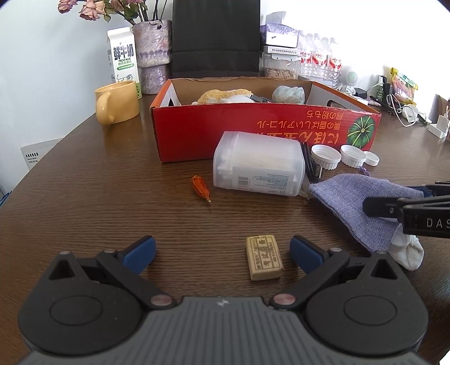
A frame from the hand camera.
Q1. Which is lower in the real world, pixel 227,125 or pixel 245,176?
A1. pixel 245,176

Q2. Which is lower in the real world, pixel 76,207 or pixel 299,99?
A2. pixel 76,207

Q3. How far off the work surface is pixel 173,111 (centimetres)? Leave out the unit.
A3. 6.8

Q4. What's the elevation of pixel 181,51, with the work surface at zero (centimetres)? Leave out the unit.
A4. 12.6

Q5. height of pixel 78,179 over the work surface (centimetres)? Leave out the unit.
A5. 0.0

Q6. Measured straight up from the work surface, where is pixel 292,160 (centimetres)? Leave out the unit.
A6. 3.8

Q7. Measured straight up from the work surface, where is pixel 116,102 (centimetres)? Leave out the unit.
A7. 4.5

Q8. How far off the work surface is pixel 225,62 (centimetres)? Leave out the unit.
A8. 8.8

